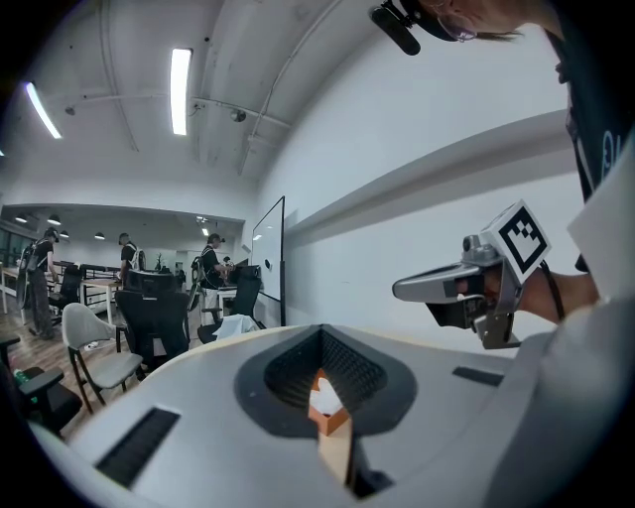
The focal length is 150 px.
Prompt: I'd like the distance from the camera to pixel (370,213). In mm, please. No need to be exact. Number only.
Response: 846

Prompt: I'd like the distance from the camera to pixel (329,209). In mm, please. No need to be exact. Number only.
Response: 1001

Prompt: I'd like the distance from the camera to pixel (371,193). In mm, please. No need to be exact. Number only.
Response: 775

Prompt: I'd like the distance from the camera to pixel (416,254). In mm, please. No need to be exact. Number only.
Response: 619

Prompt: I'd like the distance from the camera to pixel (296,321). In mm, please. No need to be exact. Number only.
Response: 1514

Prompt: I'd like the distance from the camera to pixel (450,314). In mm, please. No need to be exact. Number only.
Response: 155

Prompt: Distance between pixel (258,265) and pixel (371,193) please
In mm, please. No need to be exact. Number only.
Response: 1425

